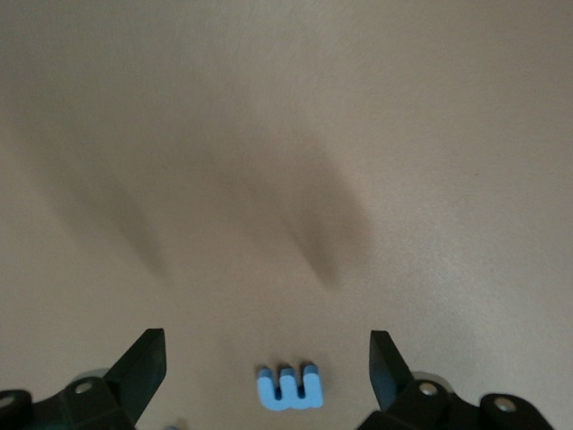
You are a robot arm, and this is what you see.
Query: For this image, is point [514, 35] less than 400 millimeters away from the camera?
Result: Yes
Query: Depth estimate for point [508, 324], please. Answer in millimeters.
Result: Approx. 190 millimeters
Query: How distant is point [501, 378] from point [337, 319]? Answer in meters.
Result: Approx. 0.101 meters
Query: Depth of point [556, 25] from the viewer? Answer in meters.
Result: Approx. 0.154 meters
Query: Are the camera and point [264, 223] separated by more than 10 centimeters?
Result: Yes
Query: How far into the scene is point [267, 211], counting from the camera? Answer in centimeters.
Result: Approx. 18.4 centimeters
